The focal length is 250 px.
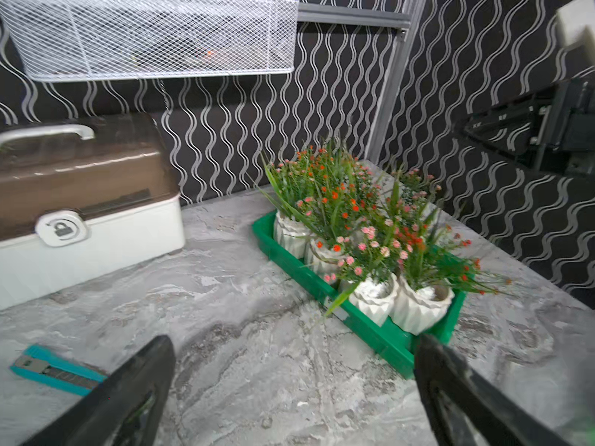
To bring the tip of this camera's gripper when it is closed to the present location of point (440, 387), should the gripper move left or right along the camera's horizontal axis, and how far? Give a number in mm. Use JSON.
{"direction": "right", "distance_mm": 47}

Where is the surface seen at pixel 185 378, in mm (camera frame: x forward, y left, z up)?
(356, 156, -203)

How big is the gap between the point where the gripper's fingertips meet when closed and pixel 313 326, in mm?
355

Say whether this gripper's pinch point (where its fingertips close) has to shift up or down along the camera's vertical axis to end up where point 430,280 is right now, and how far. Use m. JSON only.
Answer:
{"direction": "down", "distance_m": 0.036}

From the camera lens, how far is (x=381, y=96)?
2.752ft

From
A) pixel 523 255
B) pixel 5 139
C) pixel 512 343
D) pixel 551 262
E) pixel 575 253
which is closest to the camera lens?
pixel 5 139

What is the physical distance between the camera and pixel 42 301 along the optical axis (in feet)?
1.352

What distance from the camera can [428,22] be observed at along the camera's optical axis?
670 mm

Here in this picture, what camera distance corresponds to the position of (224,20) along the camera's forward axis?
37.1 centimetres

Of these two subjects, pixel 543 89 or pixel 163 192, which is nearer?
pixel 543 89

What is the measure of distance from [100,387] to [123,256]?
461 millimetres

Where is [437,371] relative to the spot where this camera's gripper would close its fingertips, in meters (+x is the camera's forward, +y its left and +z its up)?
(-0.012, -0.047, 0.000)

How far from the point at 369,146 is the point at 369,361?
2.429ft

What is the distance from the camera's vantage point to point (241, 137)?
2.114 ft

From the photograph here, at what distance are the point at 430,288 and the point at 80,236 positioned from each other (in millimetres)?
539

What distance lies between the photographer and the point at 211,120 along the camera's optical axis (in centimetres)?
57.9

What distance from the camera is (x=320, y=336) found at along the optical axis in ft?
1.374

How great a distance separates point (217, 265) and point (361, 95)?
25.94 inches

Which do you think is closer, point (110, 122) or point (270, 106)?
point (110, 122)

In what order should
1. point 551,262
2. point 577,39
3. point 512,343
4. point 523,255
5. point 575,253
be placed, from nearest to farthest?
point 577,39 → point 512,343 → point 575,253 → point 551,262 → point 523,255

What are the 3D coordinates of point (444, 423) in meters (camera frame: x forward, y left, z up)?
(0.083, -0.047, -0.060)

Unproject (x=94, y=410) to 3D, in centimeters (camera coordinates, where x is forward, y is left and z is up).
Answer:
(6.4, 5.0, -4.3)

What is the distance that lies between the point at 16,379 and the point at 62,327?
6.8 centimetres

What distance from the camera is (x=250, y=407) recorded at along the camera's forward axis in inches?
13.44

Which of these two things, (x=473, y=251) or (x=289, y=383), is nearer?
(x=289, y=383)

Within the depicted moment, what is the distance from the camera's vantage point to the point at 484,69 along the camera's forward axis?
0.593 metres

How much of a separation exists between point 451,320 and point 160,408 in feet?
1.395
